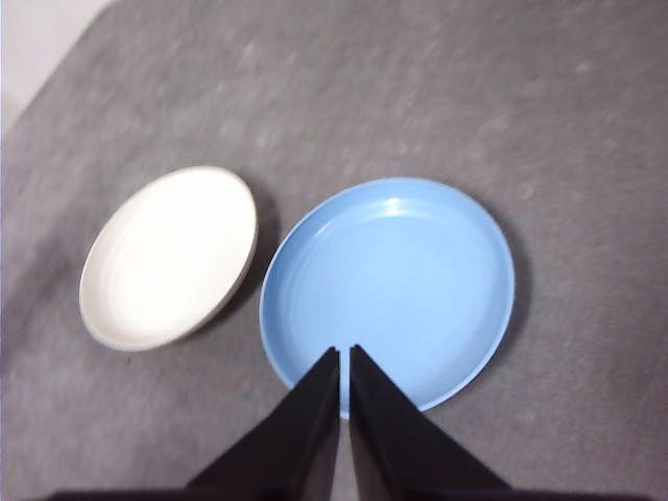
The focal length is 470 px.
Suppose a robot drags the white plate at [170, 256] a little to the right. Relative to the image, is that away from the centre or toward the centre? toward the centre
When adding a border on one side to centre the white plate at [170, 256], which side gets the border, left or right? left
